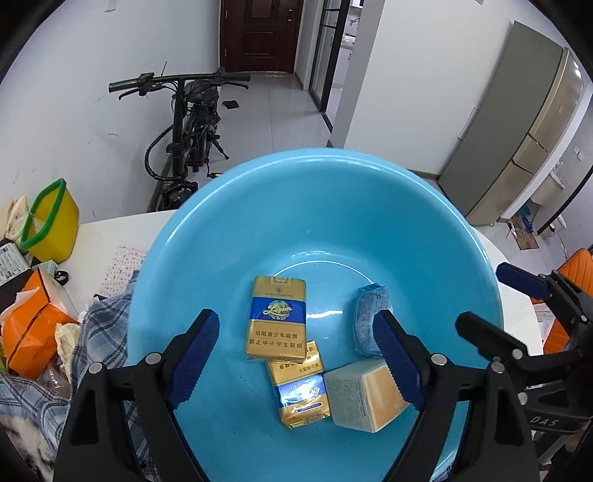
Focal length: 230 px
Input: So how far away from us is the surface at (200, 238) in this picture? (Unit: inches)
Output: 6.1 in
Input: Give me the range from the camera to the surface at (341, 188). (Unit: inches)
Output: 7.8 in
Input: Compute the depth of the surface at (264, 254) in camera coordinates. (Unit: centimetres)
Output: 22.8 cm
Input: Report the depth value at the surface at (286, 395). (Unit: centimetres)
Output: 18.7 cm
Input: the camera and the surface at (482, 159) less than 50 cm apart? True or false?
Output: false
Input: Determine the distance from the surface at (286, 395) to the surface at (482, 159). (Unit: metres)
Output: 1.847 m
